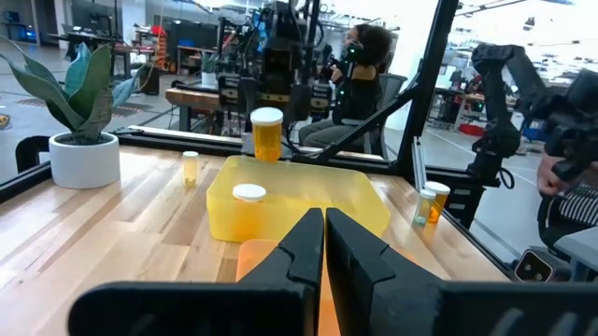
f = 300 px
**Which has the lower depth value, the surface at 370,188 or the surface at 422,69?**
the surface at 370,188

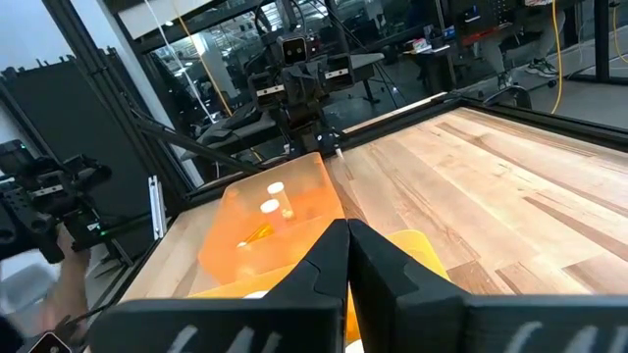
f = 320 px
**Which has the lower depth value, the surface at 463,258 or the surface at 473,215?**
the surface at 463,258

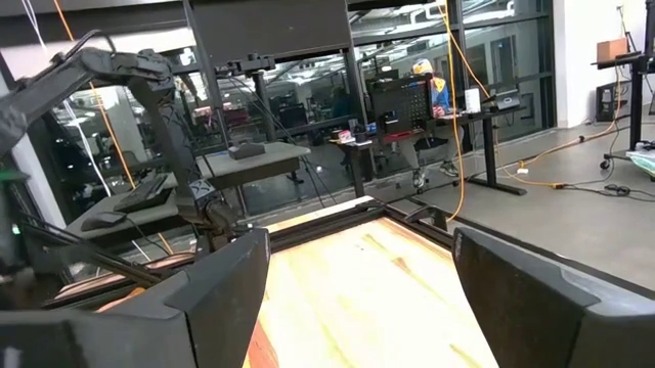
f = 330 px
**Which has the lower depth value, the surface at 45,168 or the surface at 201,271?**
the surface at 201,271

